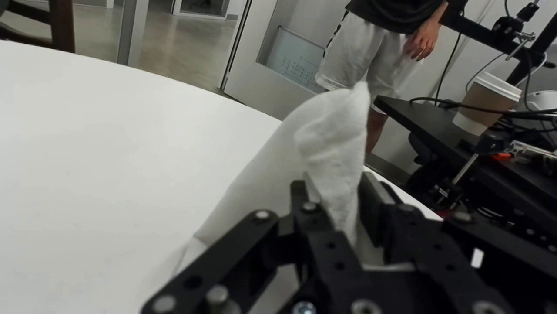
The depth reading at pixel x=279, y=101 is 2.35 m.
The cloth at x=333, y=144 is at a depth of 0.16 m.
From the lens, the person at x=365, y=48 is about 1.38 m away.
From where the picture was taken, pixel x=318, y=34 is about 2.09 m away.
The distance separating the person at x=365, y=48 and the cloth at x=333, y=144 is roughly 1.36 m.
